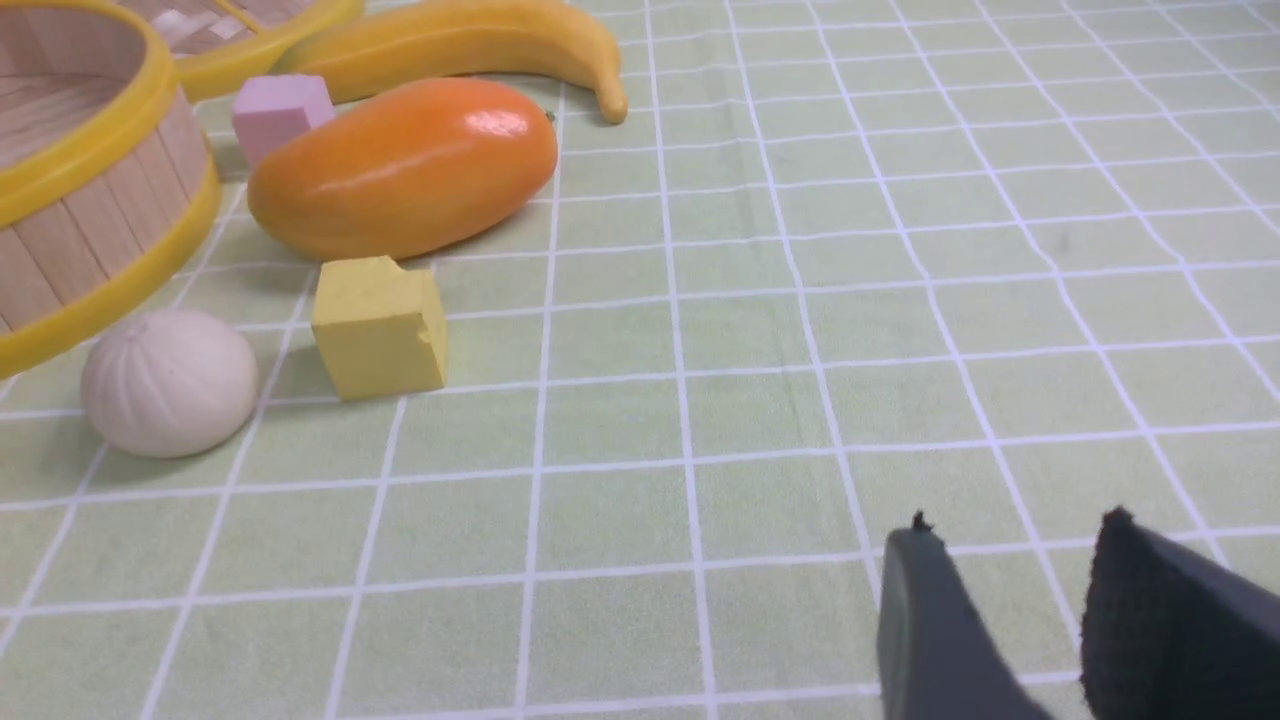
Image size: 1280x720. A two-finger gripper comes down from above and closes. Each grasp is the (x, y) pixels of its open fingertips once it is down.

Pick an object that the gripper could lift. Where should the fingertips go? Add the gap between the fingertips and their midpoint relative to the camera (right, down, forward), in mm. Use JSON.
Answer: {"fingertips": [[90, 471], [250, 335]], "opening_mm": 69, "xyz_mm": [-162, 8, 305]}

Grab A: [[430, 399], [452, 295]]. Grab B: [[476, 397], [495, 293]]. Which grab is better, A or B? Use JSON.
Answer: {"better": "A", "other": "slips"}

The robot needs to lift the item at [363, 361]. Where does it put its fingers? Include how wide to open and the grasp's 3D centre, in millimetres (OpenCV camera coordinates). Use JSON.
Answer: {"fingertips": [[305, 355], [475, 334]], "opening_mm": 59, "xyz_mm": [-95, -11, 323]}

